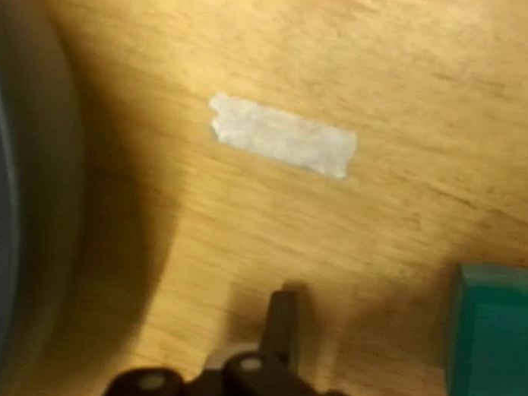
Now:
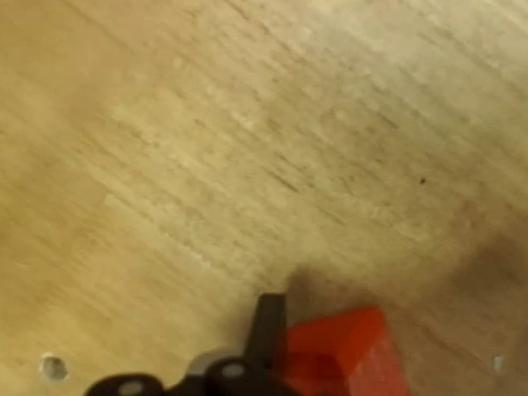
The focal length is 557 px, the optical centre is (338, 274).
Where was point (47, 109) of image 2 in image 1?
hidden
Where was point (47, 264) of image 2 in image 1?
out of view
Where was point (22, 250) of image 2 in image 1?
out of view
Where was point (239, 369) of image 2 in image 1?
on the gripper
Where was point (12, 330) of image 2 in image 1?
out of view
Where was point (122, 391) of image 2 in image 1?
on the gripper
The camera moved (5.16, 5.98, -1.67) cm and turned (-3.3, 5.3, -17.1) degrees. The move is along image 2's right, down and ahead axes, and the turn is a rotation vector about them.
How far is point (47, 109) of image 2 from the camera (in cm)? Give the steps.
Match in image 1: hidden, so can't triangulate
Estimated depth ~ 17.7 cm
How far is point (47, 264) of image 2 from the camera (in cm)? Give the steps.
Match in image 1: out of view, so can't triangulate
Estimated depth ~ 19.0 cm
